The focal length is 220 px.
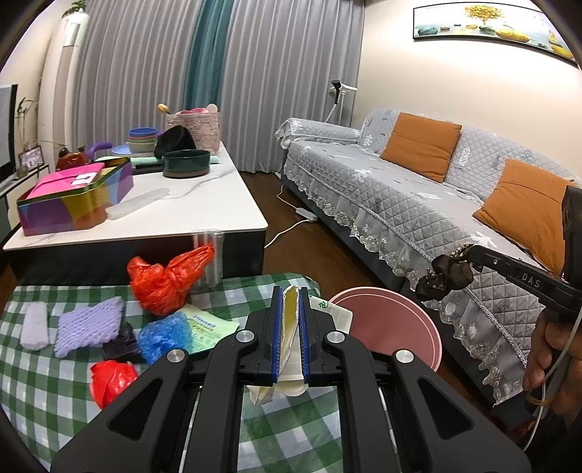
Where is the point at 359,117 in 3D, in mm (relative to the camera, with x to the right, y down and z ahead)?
(714, -1257, 2040)

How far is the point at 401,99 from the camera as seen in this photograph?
1.456 meters

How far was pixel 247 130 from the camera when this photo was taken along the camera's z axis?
1.952 meters

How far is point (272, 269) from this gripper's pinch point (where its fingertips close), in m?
0.799

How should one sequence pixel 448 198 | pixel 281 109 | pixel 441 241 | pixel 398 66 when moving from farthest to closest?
pixel 281 109
pixel 398 66
pixel 448 198
pixel 441 241

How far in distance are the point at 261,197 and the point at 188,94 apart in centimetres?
117.5

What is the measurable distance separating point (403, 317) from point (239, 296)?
0.355 meters

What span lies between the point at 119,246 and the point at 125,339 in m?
0.141

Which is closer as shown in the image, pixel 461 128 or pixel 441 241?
pixel 441 241

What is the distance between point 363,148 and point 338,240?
1008mm

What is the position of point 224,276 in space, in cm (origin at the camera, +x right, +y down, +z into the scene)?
(-11.4, 6.8, 37.0)

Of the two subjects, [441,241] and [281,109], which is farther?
[281,109]

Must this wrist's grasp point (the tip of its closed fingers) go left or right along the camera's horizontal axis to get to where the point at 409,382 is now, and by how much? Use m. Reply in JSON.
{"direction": "right", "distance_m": 0.036}

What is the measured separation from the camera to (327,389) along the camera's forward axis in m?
0.226

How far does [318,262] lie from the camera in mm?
1003

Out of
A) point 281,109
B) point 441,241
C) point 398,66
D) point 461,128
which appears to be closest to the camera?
point 441,241

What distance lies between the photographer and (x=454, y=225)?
0.520 metres

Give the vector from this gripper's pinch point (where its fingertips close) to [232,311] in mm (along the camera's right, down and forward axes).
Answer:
(-90, 78, 191)

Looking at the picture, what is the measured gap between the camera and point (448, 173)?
3.467ft

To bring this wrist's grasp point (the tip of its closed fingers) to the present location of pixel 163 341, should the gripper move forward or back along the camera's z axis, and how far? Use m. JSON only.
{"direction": "forward", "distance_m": 0.075}

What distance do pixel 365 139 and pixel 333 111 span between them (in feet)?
1.717

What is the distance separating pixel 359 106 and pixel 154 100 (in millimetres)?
2026

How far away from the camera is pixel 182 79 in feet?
4.732

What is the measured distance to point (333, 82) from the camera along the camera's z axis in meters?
1.781

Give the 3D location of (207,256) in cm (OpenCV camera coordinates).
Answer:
(-11.5, 2.7, 29.3)

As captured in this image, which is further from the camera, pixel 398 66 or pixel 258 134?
pixel 258 134

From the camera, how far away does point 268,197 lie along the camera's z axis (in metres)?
1.647
